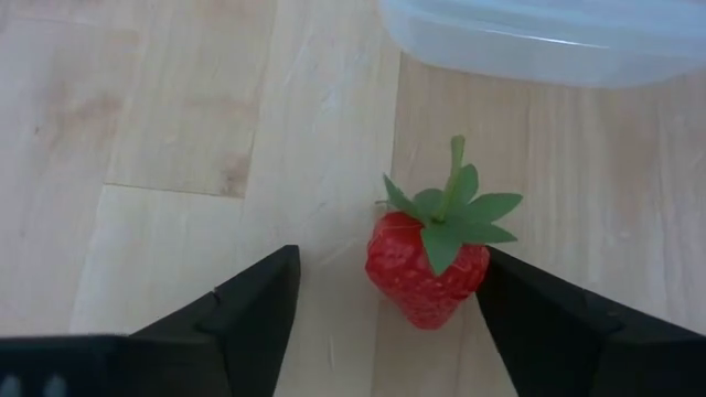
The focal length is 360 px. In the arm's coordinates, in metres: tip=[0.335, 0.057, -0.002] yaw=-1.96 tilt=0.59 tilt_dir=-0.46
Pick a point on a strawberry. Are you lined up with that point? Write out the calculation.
Strawberry: at (431, 259)
Spot straight below the gripper: (388, 264)
Error right in the image ≈ 0.006 m
Error up in the image ≈ -0.001 m
Image right, in the arm's axes = (cos(yaw), sin(yaw)) = (cos(-1.96), sin(-1.96)) = (-0.379, -0.925)
Image up, in the arm's axes = (-sin(yaw), cos(yaw)) = (0.925, -0.379)
Move = error right × image right + error up × image up = 0.006 × (-0.379, -0.925) + (-0.001) × (0.925, -0.379) = (-0.003, -0.005) m
New position = tip + move = (0.335, 0.057) + (-0.003, -0.005) = (0.332, 0.052) m
Distance to move = √((-0.003)² + (-0.005)²) = 0.006 m
Lined up (within 0.02 m)? 0.006 < 0.02, so yes
